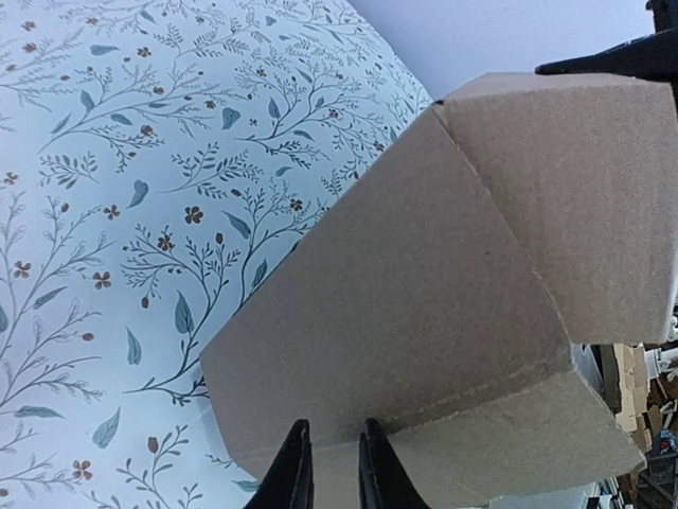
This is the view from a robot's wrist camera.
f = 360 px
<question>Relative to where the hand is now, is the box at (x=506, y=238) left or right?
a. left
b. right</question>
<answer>b</answer>
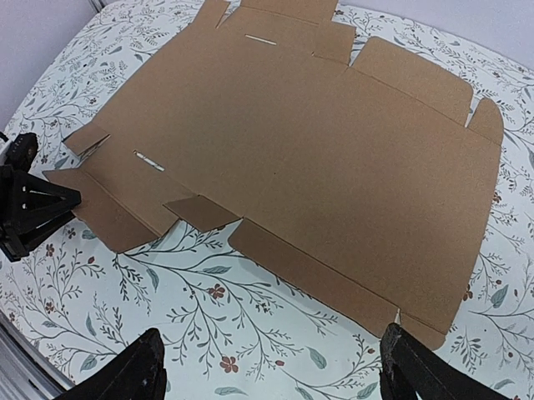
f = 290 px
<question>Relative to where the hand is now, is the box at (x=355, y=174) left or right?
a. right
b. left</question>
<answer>a</answer>
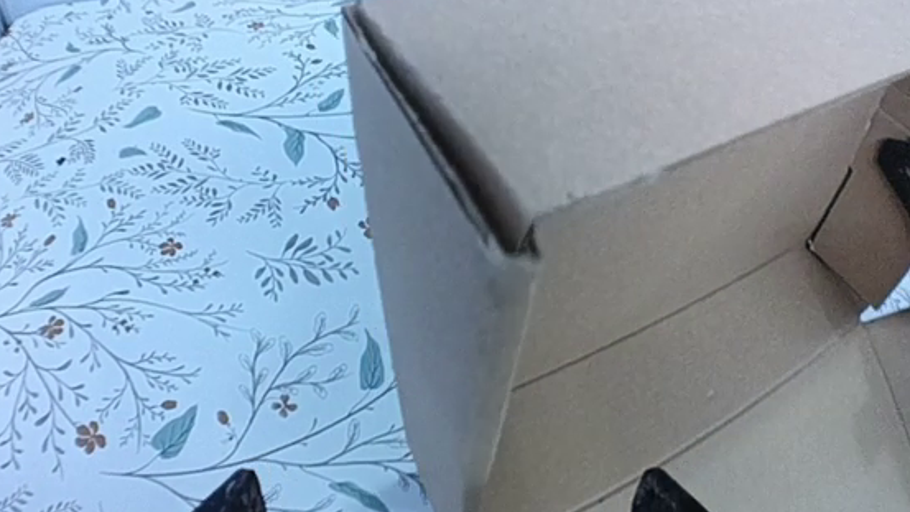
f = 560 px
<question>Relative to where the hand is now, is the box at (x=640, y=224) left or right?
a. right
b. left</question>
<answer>a</answer>
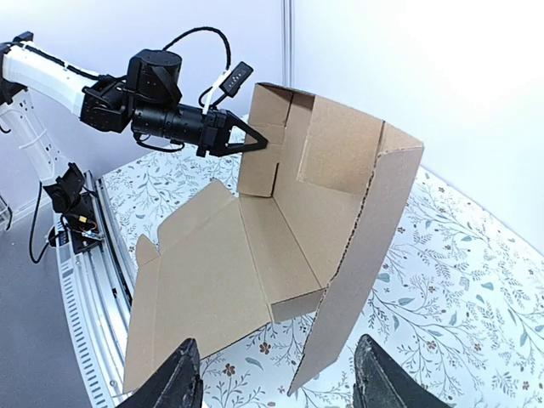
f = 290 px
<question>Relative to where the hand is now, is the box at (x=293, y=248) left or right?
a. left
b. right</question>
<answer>b</answer>
